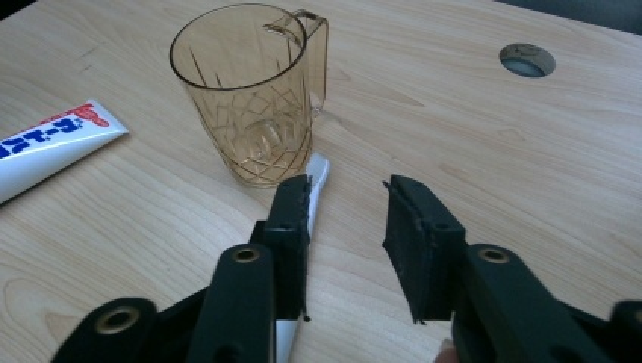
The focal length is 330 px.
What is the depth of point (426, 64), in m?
0.313
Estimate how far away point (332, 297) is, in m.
0.205
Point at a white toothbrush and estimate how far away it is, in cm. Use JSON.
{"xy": [318, 170], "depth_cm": 24.1}
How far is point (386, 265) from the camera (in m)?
0.213
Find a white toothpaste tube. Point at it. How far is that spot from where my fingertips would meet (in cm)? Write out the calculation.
Where the fingertips would meet: at (346, 200), depth ≈ 11.2 cm
White toothpaste tube: at (53, 144), depth ≈ 25.1 cm
Forward = object depth - fingertip depth = 25.1 - 11.2 = 13.9 cm
Right of the fingertips ≈ -21.4 cm
Down from the fingertips ≈ -3.5 cm
Distance = √(forward² + right² + down²) = √(13.9² + (-21.4)² + (-3.5)²) = 25.8 cm
